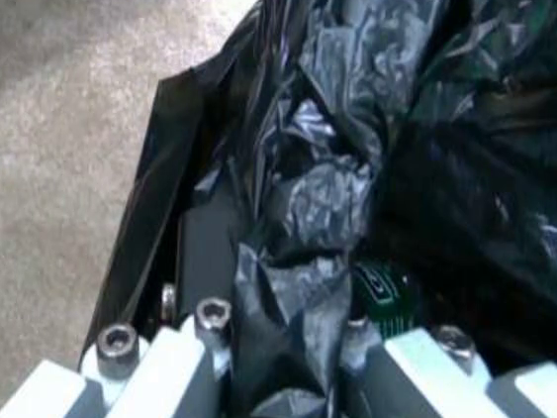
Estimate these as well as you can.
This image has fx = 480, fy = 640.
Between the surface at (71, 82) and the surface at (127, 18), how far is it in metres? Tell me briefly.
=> About 0.118 metres, straight-line.
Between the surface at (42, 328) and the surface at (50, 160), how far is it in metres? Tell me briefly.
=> About 0.134 metres, straight-line.
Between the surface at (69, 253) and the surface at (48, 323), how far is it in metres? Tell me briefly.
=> About 0.055 metres, straight-line.
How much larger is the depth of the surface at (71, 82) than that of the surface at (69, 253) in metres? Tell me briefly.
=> About 0.087 metres further away.
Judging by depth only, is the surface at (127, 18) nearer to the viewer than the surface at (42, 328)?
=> no
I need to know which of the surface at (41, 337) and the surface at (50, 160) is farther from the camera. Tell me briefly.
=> The surface at (50, 160) is the farther one.
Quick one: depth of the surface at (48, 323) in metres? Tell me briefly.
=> It's about 0.373 metres away.
